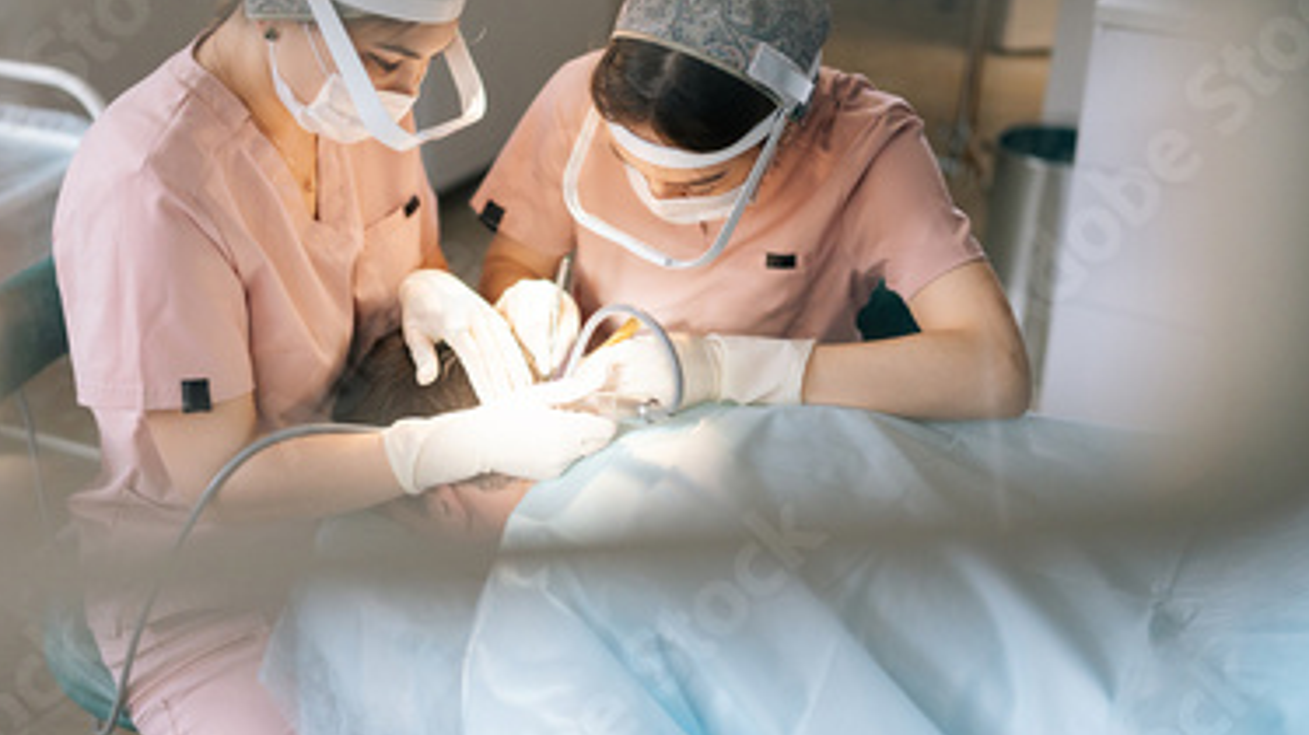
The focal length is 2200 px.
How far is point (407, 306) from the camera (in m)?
2.00
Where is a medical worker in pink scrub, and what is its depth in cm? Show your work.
Pixel: (740, 208)
Edge pixels: (565, 68), (1020, 411)
Size in the image = sqrt((1020 - 565)**2 + (411 - 68)**2) = 570 px
Real size ~ 49.4 cm
Depth = focal length * real size / size in the image = 2200 * 49.4 / 570 = 190.7 cm
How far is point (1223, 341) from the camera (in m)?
1.69
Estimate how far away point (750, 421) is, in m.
1.87
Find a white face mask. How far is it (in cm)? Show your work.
Pixel: (334, 103)
Edge pixels: (271, 78), (400, 120)
Size in the image = sqrt((400 - 271)**2 + (120 - 78)**2) = 136 px
Real size ~ 11.5 cm
Depth = focal length * real size / size in the image = 2200 * 11.5 / 136 = 186.0 cm
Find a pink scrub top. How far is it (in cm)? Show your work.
Pixel: (218, 274)
Edge pixels: (75, 512), (320, 141)
Size in the image = sqrt((320 - 75)**2 + (512 - 141)**2) = 445 px
Real size ~ 38.6 cm
Depth = focal length * real size / size in the image = 2200 * 38.6 / 445 = 190.8 cm
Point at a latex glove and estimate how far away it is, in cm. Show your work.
Pixel: (491, 442)
Edge pixels: (386, 453), (614, 428)
Size in the image = sqrt((614 - 386)**2 + (453 - 428)**2) = 229 px
Real size ~ 20.3 cm
Depth = focal length * real size / size in the image = 2200 * 20.3 / 229 = 195.0 cm
